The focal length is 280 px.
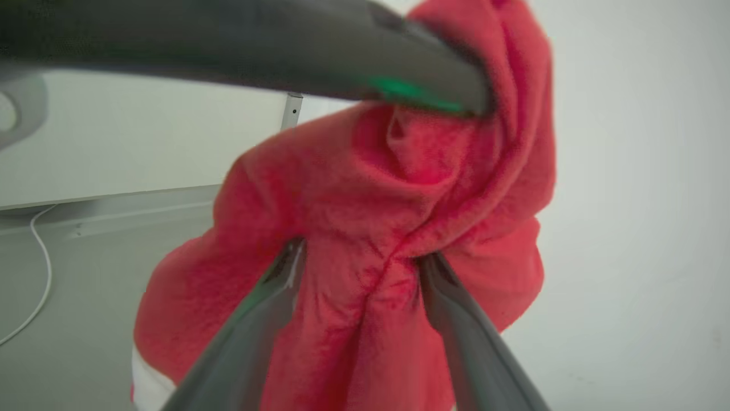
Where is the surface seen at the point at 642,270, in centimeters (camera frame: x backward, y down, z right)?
(-45.2, 7.5, 48.4)

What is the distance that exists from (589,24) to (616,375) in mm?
646

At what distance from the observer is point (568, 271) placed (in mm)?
539

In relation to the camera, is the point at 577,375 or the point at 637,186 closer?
the point at 637,186

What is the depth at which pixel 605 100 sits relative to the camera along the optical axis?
0.45 meters

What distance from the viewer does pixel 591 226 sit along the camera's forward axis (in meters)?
0.50

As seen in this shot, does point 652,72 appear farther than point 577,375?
No

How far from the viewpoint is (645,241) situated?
0.44 meters

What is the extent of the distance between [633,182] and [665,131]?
0.289 ft

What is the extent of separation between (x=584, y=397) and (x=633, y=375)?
0.366 feet

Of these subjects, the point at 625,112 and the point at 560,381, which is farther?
the point at 560,381

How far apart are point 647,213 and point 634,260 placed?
0.08 meters

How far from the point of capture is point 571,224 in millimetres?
523

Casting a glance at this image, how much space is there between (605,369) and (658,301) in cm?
17.1

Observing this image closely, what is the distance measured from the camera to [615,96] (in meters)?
0.44

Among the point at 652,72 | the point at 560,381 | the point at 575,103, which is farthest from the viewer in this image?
the point at 560,381

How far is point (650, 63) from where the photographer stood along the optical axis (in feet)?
1.31

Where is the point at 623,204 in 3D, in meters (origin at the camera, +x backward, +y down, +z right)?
(-0.459, -0.041, 0.452)

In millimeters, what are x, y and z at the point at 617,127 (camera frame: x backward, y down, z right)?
(-447, -171, 433)

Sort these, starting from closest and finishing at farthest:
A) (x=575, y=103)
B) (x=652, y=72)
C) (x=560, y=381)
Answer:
(x=652, y=72), (x=575, y=103), (x=560, y=381)

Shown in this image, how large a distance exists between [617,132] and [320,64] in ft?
1.97

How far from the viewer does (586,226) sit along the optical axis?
50.4 cm

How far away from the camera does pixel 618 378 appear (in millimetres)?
500
